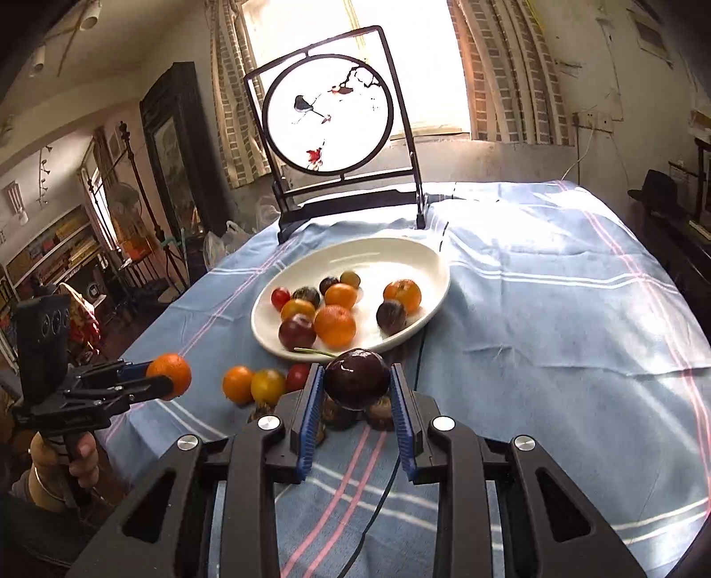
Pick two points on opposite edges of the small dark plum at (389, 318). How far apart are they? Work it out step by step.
Actual span: about 3.3 cm
Endpoints: (379, 327), (403, 306)
Span in the image = sqrt((403 - 379)^2 + (327 - 306)^2) = 32 px
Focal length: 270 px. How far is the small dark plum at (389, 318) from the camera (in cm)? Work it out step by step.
Depth = focal length * actual span / span in the image = 270 * 3.3 / 32 = 27.8 cm
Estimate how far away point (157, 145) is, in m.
1.319
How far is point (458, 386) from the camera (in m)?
0.215
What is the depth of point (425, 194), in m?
0.659
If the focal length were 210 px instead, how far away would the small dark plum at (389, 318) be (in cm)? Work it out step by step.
Depth = focal length * actual span / span in the image = 210 * 3.3 / 32 = 21.7 cm
